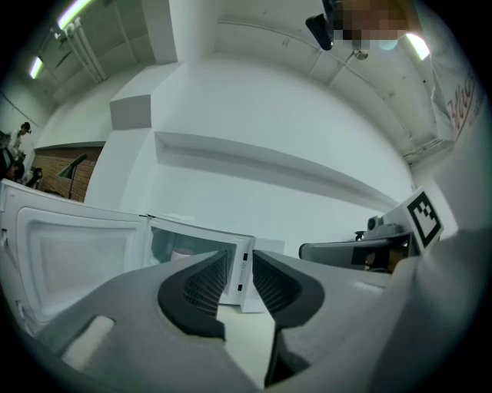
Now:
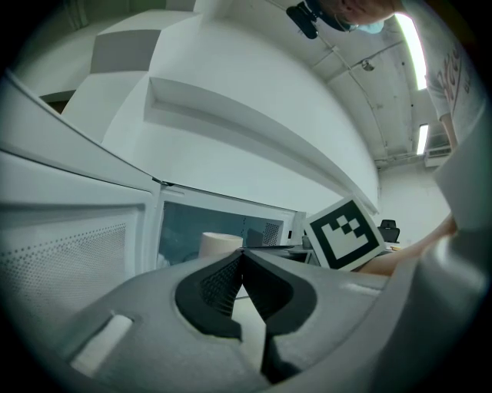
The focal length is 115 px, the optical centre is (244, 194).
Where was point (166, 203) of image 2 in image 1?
[153, 228]
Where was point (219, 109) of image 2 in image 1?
[212, 146]
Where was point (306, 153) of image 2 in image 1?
[306, 168]
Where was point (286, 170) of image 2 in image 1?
[285, 189]
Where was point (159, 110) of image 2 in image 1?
[169, 154]
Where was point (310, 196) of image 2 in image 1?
[318, 213]
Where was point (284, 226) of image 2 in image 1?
[238, 250]
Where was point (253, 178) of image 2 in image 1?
[248, 202]
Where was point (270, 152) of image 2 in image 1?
[265, 175]
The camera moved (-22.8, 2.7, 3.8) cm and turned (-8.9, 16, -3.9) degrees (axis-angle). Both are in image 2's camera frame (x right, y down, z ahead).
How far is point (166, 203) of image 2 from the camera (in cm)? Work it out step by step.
Match in image 1: (153, 228)
Lens distortion: too large to triangulate
Depth by eye ≈ 18.9 cm
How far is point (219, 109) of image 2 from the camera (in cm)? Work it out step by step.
Match in image 1: (212, 146)
Lens distortion: too large to triangulate
Depth by eye ≈ 52.8 cm
